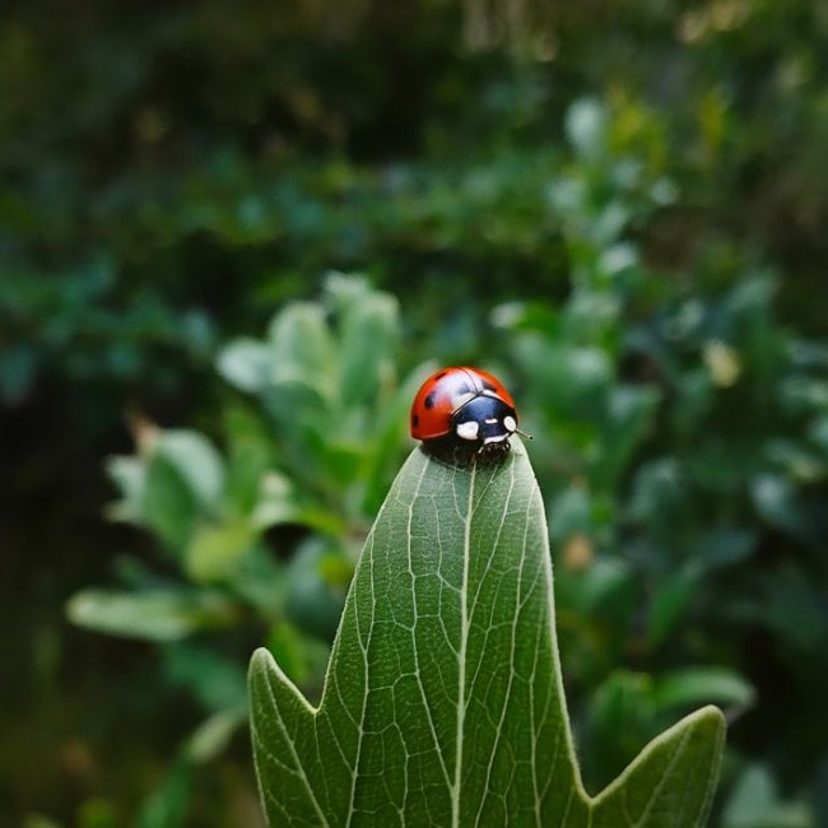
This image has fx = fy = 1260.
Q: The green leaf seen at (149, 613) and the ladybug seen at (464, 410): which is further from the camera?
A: The green leaf
